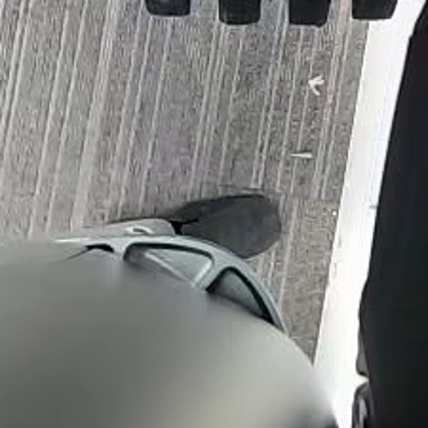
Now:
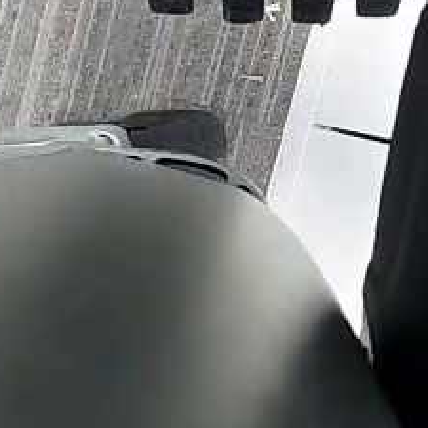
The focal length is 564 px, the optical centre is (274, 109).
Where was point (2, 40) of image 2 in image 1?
[52, 147]
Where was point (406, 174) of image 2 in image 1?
on the gripper
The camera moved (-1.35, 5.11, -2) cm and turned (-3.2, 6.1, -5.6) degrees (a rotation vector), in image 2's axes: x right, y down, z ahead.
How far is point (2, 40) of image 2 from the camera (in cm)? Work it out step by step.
Match in image 1: (52, 147)
Lens distortion: small
With the camera's turn undone = (52, 147) rotated by (3.2, -6.1, 5.6) degrees = (-22, 91)
Shift in y = 91 - 40 = 51 px
Pixels from centre = 91 - 109 = -18 px
Depth = (focal length · move down - pixels from centre · move ahead) / shift = (564 · 5.11 - (-18) · (-2)) / 51 = (2882.04 - 36) / 51 = 2846.04 / 51 = 55.8 cm
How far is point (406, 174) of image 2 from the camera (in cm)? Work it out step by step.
Match in image 1: it moves with the camera, so can't triangulate
Estimated depth ≈ 6.8 cm
